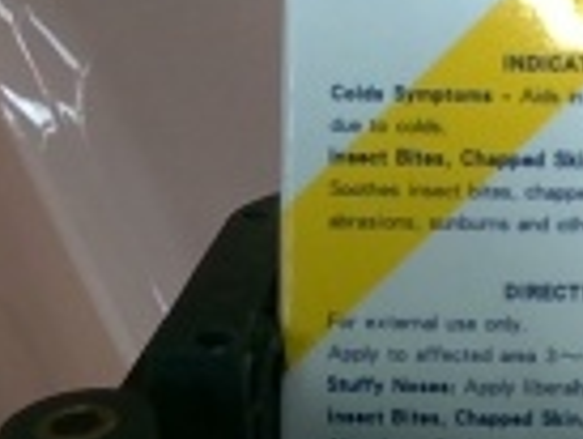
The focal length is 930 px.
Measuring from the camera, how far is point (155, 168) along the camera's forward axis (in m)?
0.211

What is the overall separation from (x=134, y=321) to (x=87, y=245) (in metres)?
0.020

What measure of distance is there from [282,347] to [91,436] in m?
0.016

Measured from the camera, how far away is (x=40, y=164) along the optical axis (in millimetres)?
214

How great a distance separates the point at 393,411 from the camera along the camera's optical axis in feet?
0.249

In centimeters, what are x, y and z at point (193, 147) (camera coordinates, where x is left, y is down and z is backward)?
(2.0, -1.6, -21.0)

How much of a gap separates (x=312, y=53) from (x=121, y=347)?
0.474 feet

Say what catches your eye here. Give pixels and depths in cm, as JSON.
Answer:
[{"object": "white-and-yellow medicine carton", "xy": [568, 309], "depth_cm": 7.3}]

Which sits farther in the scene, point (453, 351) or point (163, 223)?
point (163, 223)

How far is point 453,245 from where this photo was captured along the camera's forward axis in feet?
0.245

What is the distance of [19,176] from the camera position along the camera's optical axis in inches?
8.37

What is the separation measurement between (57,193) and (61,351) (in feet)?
0.112

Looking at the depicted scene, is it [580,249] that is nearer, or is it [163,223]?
[580,249]

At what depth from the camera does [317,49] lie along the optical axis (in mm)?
78

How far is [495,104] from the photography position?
0.243 ft

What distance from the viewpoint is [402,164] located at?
0.247 ft

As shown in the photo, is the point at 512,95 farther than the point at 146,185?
No

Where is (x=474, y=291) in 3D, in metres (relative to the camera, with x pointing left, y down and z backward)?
(-0.015, 0.006, -0.074)
